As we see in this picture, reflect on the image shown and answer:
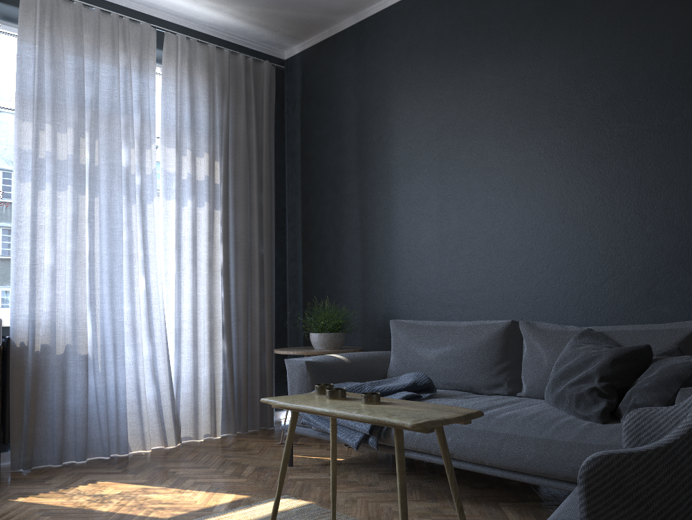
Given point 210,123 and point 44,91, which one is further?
point 210,123

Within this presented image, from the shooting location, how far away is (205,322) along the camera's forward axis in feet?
14.0

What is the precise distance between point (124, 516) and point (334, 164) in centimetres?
284

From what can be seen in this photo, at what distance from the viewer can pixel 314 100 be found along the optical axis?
4.82 m

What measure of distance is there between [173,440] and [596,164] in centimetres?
301

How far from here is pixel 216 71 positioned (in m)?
4.41

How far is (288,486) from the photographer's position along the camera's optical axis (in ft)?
9.81

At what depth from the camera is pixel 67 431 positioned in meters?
3.57

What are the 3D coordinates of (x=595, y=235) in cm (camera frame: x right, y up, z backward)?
(126, 13, -311)

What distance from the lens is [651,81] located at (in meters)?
2.95

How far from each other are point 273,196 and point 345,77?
1.04 meters

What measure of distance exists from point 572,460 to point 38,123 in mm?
3293

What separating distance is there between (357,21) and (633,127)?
2.26m

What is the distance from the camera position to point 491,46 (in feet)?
11.9

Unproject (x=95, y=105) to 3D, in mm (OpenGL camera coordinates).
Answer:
(-1543, 950, -3797)

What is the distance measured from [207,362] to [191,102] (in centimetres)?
180

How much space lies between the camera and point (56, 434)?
349cm

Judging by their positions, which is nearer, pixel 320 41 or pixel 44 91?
pixel 44 91

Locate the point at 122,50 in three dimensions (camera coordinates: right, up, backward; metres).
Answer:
(-1.44, 1.35, -3.98)

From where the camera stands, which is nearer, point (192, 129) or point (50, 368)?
point (50, 368)

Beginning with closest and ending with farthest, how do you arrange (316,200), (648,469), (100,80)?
(648,469)
(100,80)
(316,200)

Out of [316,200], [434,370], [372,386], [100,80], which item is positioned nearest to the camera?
[372,386]

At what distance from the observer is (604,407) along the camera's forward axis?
2.29 metres
